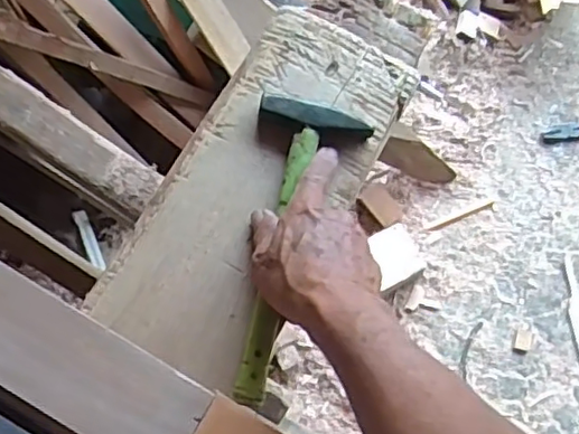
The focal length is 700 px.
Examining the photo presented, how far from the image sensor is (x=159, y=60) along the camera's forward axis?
1035 millimetres

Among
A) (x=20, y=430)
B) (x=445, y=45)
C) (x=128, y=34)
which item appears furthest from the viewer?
(x=445, y=45)

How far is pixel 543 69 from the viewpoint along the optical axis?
4.562ft

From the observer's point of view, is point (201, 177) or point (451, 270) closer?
point (201, 177)

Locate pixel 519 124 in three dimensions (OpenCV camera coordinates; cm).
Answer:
(44.3, -17.8, 135.5)

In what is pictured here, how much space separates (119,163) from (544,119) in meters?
0.968

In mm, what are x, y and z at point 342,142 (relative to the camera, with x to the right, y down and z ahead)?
(42, -60, 567)

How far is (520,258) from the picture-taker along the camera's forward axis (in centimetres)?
129.0

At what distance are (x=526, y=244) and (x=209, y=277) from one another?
2.971ft

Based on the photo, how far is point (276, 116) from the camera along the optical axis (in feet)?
1.832

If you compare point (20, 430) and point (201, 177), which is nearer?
point (20, 430)

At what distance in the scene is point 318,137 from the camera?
55.8 centimetres

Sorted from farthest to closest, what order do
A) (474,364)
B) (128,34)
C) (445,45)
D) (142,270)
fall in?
(445,45)
(474,364)
(128,34)
(142,270)

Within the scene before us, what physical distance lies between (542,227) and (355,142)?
0.853 m

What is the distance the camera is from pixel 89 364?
0.435m

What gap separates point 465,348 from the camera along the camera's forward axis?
123.8 centimetres

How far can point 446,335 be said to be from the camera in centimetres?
124.0

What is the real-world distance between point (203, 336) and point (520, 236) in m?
0.916

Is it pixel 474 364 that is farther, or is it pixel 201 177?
pixel 474 364

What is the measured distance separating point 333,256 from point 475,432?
16.8cm

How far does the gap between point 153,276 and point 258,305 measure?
0.084 m

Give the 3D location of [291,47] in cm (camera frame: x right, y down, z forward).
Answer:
(0.2, -14.3, 59.1)

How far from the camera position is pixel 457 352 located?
1232mm
